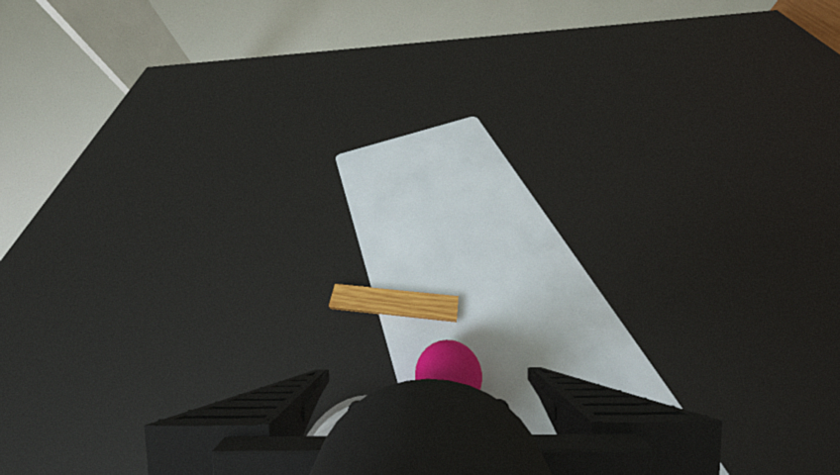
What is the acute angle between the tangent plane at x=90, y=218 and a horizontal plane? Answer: 0 degrees
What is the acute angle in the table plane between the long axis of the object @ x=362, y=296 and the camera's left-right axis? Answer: 7 degrees
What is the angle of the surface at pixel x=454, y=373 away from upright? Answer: 80 degrees
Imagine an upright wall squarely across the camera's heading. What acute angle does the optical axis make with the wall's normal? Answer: 58 degrees
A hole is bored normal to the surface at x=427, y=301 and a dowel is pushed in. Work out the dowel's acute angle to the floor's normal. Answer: 0 degrees
